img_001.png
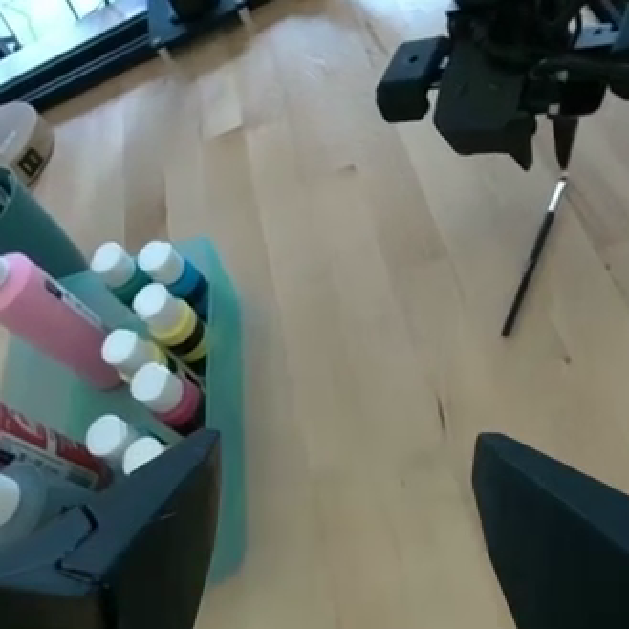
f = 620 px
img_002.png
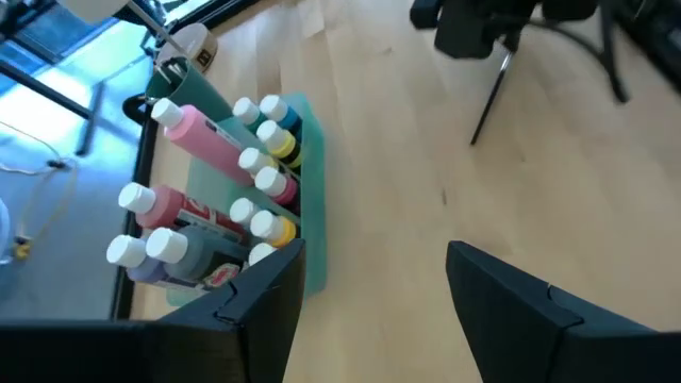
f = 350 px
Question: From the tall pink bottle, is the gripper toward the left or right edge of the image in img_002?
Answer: right

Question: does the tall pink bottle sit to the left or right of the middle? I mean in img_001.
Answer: left

